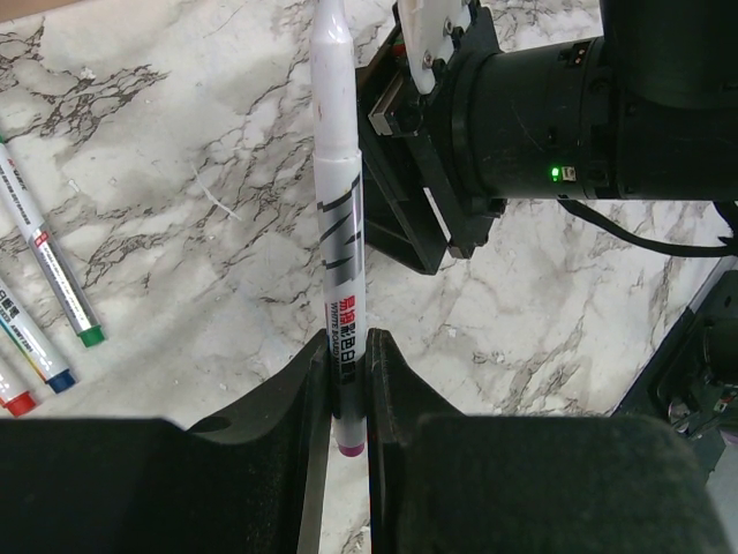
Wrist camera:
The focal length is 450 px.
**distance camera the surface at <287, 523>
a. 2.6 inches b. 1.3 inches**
a

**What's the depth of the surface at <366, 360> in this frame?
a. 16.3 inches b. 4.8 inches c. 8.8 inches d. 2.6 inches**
b

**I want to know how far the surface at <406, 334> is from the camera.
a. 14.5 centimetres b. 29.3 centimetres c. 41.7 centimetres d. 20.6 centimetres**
b

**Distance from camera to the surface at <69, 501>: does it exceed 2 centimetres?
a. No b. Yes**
b

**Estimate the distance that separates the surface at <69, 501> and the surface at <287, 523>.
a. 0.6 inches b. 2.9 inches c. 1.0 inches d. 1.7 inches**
d

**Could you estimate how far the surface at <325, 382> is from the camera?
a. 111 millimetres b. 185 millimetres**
a

